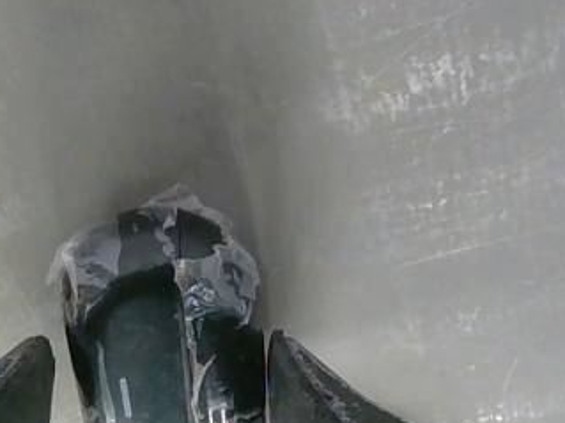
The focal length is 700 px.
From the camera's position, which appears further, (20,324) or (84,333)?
(20,324)

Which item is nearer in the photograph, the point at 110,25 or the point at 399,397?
the point at 110,25

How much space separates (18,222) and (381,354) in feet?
0.283

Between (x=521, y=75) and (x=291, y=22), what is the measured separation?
4.4 cm

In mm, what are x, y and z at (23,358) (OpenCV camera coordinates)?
(-46, 26, 117)

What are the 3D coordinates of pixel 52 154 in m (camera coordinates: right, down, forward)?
(-0.046, -0.011, 0.134)

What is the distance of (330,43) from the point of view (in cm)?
13.1

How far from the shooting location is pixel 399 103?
0.137 metres

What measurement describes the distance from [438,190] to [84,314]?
0.074m

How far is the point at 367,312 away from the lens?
0.156m

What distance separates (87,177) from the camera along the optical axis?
0.137 meters

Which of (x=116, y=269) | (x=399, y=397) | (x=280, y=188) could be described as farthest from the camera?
(x=399, y=397)

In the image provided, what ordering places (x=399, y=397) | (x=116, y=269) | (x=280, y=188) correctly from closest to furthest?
(x=116, y=269)
(x=280, y=188)
(x=399, y=397)

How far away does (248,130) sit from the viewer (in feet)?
0.447

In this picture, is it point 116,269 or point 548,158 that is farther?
point 548,158

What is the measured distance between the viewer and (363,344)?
160 mm

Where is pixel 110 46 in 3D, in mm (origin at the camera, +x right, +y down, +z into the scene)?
(-32, -30, 127)

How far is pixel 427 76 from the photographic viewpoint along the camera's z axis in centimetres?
13.5

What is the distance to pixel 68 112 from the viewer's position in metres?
0.131

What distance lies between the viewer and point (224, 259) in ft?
0.422

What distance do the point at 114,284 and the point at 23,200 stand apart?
33 millimetres

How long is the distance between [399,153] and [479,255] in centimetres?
3.0

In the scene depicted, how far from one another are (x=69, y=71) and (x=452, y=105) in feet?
0.238
